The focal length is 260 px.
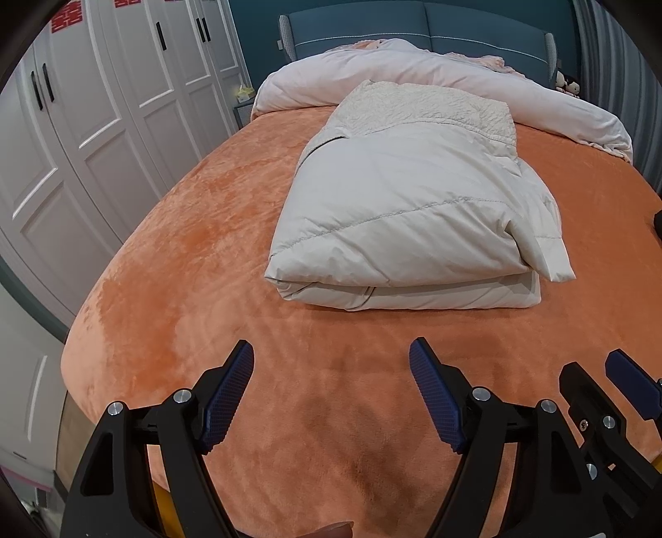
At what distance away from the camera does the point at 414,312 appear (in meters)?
0.225

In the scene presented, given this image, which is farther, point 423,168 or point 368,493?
point 423,168

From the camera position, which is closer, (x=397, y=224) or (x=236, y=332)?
(x=397, y=224)

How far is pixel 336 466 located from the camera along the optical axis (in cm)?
14.8

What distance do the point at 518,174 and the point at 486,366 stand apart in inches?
7.73

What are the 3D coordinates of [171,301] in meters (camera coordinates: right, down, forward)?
(-0.204, 0.029, 0.276)

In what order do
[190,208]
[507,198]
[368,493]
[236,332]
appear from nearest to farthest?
[368,493] → [507,198] → [236,332] → [190,208]

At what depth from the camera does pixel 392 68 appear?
62.2cm

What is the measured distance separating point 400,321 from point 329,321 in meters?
0.064

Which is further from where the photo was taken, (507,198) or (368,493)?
(507,198)

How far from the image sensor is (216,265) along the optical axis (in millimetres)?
306

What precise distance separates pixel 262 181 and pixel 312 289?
30.9 centimetres

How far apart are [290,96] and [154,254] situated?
78.8cm

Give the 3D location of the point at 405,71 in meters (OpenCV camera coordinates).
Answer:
(0.239, -0.683, 0.613)

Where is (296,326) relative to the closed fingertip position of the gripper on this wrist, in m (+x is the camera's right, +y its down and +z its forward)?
(-0.034, 0.010, 0.103)

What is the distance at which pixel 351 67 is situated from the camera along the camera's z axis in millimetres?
664

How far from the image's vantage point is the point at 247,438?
16.9 centimetres

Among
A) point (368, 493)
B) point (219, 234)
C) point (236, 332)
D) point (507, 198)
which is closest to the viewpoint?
point (368, 493)

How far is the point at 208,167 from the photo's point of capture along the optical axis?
1.814 ft

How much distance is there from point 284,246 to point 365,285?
0.244ft

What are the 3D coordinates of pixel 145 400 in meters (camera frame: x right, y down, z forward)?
(-0.197, 0.127, 0.190)

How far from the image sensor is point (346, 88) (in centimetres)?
71.4

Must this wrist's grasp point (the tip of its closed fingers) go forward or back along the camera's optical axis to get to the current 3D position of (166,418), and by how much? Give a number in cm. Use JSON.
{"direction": "back", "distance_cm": 7.4}

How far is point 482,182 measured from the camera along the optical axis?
157 mm

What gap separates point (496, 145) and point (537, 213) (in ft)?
0.338

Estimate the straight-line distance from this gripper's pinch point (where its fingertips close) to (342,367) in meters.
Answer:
0.081

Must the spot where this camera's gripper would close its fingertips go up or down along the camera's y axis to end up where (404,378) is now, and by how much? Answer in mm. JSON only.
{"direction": "down", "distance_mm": 44}
